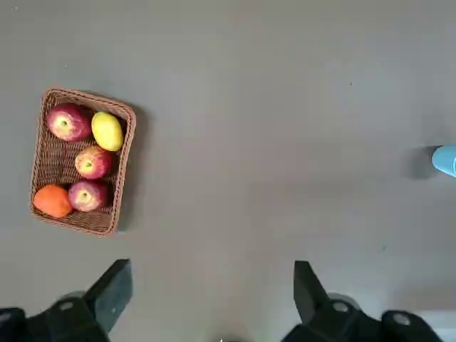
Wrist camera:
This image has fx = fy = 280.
If the blue cup were picked up and set down at the basket at column 55, row 154, which way would it have moved across the image: left or right?
Answer:
Left
Estimate the width of the basket at column 55, row 154: is it below 8 cm? Write 1 for yes and 0 for no.
Answer:
0
